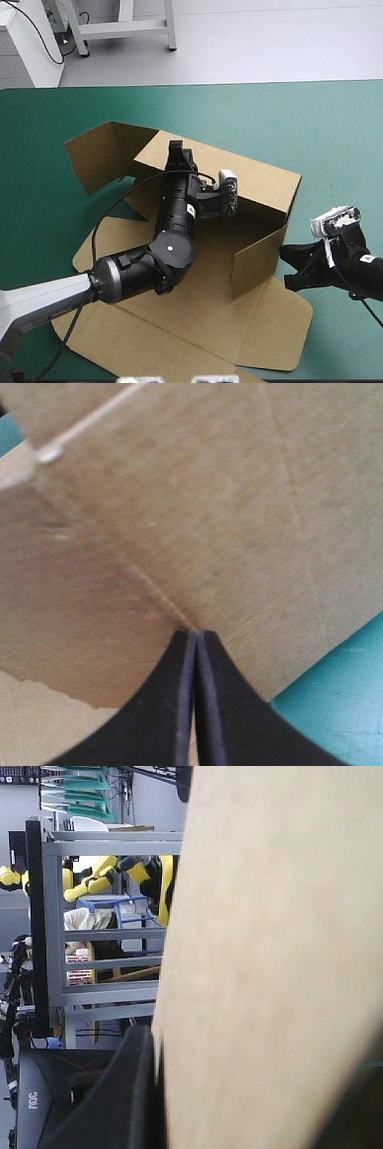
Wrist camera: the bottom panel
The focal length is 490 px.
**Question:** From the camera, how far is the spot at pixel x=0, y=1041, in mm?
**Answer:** Roughly 1865 millimetres.

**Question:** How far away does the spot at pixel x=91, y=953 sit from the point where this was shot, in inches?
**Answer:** Roughly 131 inches.

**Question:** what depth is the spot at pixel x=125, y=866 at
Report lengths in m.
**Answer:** 3.19 metres, roughly.

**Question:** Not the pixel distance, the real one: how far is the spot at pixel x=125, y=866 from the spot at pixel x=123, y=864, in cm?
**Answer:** Roughly 2 centimetres.

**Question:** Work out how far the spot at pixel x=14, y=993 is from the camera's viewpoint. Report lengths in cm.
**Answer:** 201 centimetres, roughly.

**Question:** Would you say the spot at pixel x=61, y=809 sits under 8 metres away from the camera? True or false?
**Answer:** True

